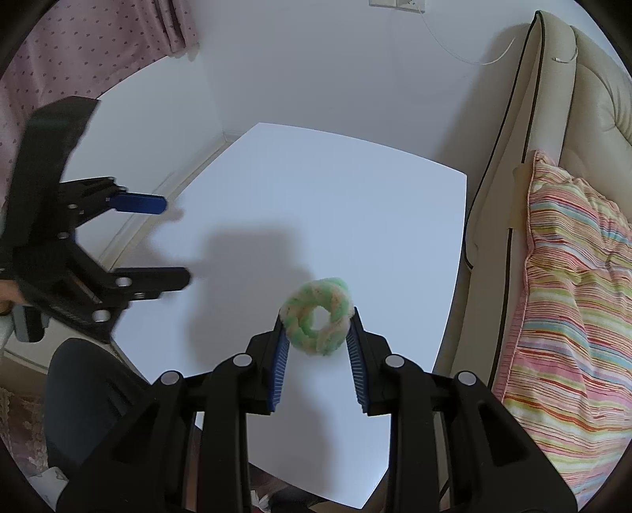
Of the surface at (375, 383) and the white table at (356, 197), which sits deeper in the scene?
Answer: The white table at (356, 197)
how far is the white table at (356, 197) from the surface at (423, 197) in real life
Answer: Approximately 3.2 inches
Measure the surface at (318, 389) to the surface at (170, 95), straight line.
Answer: Approximately 48.8 inches
